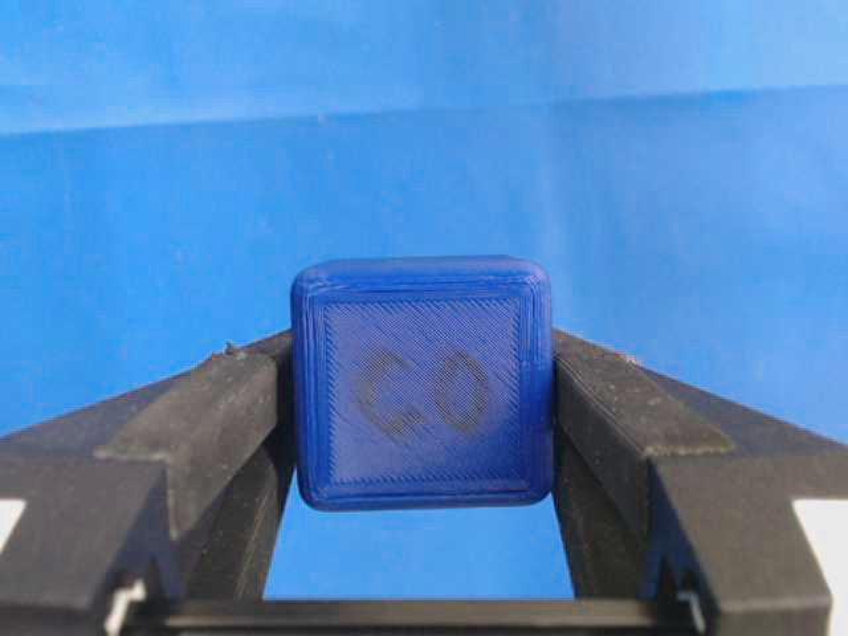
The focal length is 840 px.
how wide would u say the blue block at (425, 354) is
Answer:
Something like 4.0 centimetres.
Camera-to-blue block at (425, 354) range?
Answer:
Looks like 13.0 centimetres.
